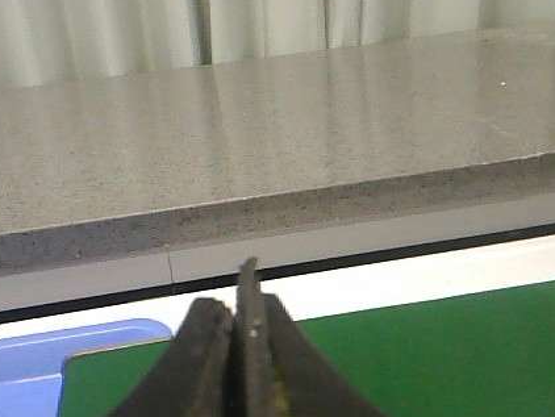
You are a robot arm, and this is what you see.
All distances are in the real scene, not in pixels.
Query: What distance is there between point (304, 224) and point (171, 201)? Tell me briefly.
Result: Around 13.5 centimeters.
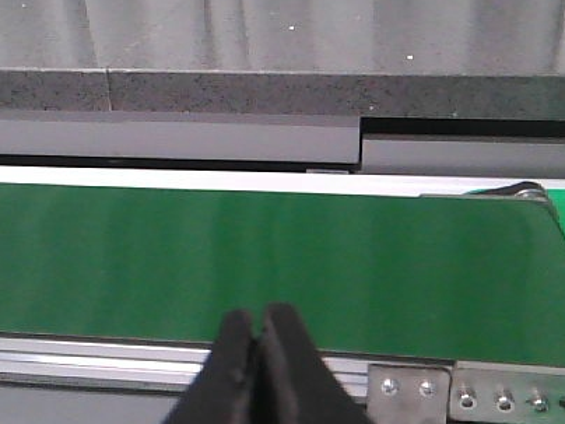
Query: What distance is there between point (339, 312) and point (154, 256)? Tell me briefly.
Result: Around 10.6 centimeters.
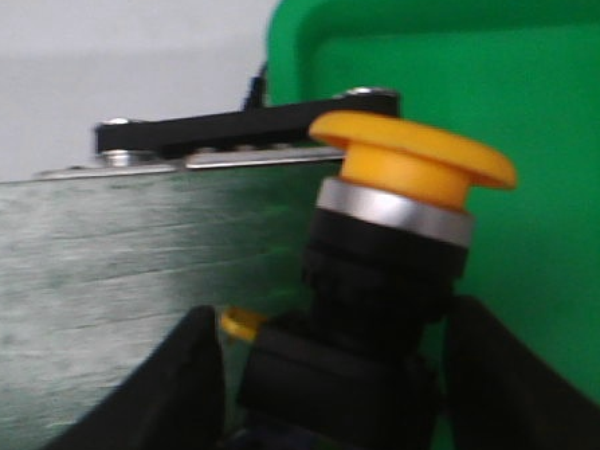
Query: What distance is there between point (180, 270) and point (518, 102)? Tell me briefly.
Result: Around 19.2 centimeters.
